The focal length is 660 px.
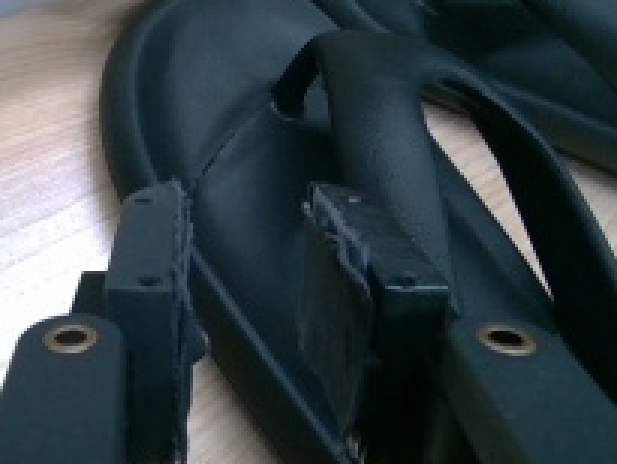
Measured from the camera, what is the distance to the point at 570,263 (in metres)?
0.22

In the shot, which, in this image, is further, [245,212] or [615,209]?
[615,209]

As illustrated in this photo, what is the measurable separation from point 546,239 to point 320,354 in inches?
5.59

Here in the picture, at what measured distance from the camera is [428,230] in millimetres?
172

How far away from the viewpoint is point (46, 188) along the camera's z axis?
0.629 feet

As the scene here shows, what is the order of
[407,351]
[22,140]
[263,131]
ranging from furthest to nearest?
[263,131] → [22,140] → [407,351]

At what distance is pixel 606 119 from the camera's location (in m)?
0.29

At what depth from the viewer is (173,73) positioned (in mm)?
208

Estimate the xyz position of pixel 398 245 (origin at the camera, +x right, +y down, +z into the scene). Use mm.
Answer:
(11, 2, 90)

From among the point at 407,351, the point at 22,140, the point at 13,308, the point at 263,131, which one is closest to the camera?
the point at 407,351

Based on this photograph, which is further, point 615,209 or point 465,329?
point 615,209

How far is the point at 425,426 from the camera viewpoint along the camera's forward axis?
84 mm

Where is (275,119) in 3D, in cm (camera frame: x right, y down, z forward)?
(-1.2, -3.8, 22.2)

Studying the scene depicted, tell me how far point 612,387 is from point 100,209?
164 mm

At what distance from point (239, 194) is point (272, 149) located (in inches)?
0.89

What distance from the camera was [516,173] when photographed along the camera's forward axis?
0.713 ft

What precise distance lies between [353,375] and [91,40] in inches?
7.11

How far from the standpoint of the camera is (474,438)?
0.230ft

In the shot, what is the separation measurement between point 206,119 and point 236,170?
2.0cm

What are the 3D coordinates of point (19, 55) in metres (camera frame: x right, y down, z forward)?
(-0.097, -0.060, 0.206)

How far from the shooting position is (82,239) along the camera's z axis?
7.51 inches

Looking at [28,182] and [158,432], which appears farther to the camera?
[28,182]

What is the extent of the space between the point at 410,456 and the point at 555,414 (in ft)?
0.09
